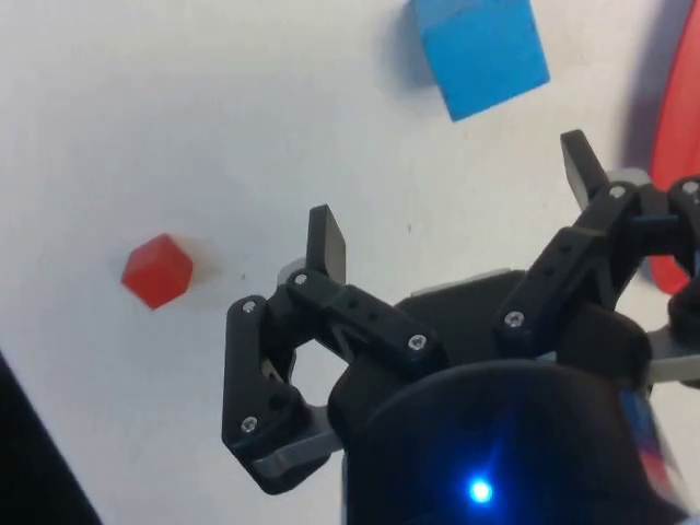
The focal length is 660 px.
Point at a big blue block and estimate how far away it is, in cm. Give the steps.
Position in the image: (481, 49)
Edge pixels: (428, 62), (538, 31)
Size in the image = sqrt((538 - 428)^2 + (62 - 31)^2) = 114 px
Actual size: about 4.9 cm
Distance = focal length * actual size / size in the image = 660 * 4.9 / 114 = 28.4 cm
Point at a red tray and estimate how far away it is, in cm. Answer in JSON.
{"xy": [676, 141], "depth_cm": 36.2}
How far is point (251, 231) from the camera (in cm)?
42.1
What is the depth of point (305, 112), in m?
0.375
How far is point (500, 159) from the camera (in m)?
0.398
